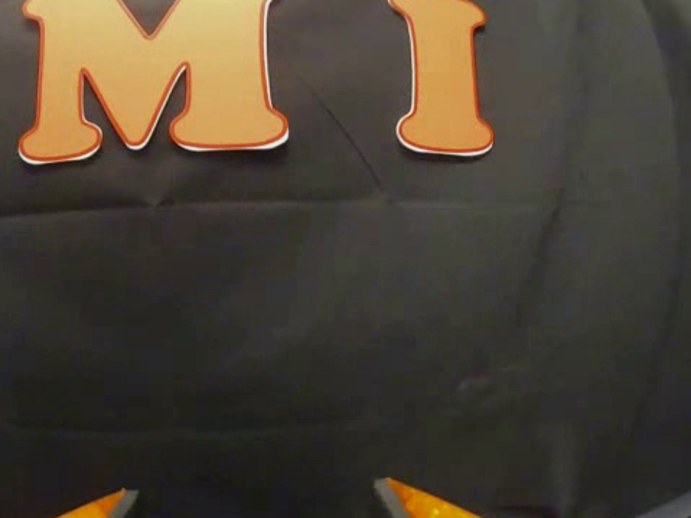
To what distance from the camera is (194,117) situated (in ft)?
1.911

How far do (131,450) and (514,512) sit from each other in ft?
2.823

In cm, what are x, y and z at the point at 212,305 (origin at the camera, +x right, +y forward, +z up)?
(-18.7, 63.6, -7.4)

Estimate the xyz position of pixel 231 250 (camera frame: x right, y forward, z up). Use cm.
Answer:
(-15.6, 62.9, 1.5)

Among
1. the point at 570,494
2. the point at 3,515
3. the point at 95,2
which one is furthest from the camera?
the point at 570,494

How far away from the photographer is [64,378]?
0.594m

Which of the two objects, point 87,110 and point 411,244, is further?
point 411,244

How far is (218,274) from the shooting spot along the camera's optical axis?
0.630 metres

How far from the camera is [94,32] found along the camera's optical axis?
0.517 metres

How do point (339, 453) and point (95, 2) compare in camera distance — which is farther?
point (339, 453)

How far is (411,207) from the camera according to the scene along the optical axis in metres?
0.685

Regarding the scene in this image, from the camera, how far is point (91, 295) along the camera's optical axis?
587 mm

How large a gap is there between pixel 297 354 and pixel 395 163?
13.94 inches

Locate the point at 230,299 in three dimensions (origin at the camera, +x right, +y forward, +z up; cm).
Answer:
(-16.2, 64.1, -6.5)

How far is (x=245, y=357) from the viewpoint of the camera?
26.02 inches

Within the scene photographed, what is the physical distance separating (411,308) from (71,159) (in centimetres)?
56.0

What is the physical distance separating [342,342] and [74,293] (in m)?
0.408

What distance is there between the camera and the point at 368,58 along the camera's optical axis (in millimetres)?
628

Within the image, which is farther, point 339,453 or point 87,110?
point 339,453

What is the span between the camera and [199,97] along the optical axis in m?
0.579

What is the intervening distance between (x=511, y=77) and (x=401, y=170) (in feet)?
0.941

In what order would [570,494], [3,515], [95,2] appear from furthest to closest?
[570,494] → [3,515] → [95,2]

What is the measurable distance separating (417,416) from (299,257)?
1.244 feet
